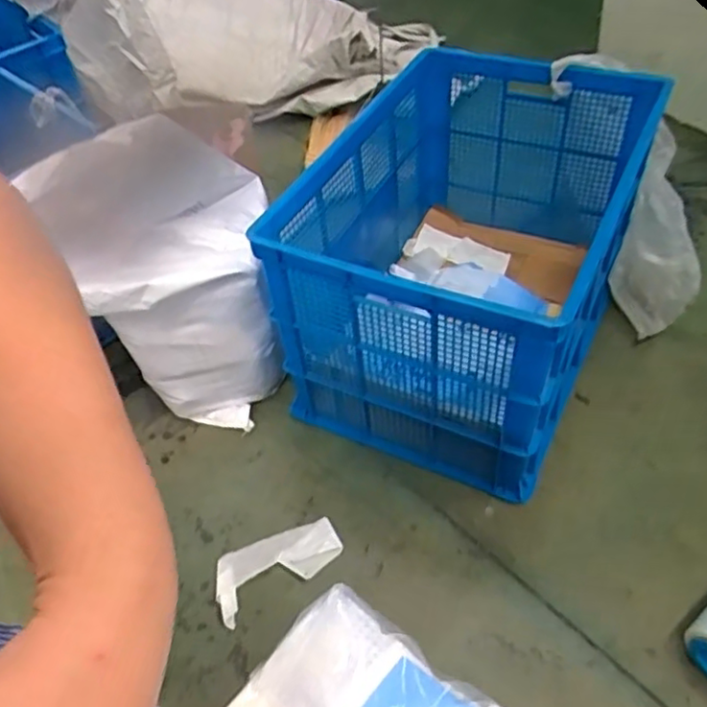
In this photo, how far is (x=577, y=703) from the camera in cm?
100.2

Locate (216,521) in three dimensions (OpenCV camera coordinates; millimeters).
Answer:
(-275, 337, 1297)

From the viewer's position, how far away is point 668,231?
1474 millimetres

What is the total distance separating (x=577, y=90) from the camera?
1.46 metres

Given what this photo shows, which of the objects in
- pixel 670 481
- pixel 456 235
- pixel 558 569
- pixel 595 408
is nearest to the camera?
pixel 558 569

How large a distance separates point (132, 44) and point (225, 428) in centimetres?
130.8

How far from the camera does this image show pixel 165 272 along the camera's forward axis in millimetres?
1215

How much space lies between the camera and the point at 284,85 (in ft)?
7.40

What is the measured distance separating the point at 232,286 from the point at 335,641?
0.92 metres

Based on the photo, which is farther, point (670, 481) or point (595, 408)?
point (595, 408)

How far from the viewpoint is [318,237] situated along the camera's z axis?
1.41 m

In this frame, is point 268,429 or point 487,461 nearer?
point 487,461

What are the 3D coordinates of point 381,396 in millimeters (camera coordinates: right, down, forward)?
(55, 85, 1278)

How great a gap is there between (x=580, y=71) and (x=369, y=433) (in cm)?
90.2

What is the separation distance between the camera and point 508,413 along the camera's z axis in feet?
3.73

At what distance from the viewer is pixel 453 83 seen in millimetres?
1599

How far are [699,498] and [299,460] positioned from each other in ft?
2.67

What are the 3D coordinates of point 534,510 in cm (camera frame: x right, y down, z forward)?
(36.1, 31.4, 128.9)

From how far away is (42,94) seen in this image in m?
1.54

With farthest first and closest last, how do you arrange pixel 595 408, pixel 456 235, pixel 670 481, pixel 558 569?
1. pixel 456 235
2. pixel 595 408
3. pixel 670 481
4. pixel 558 569

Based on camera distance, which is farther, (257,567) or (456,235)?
(456,235)

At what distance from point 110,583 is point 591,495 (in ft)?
4.20

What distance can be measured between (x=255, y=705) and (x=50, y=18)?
2101mm
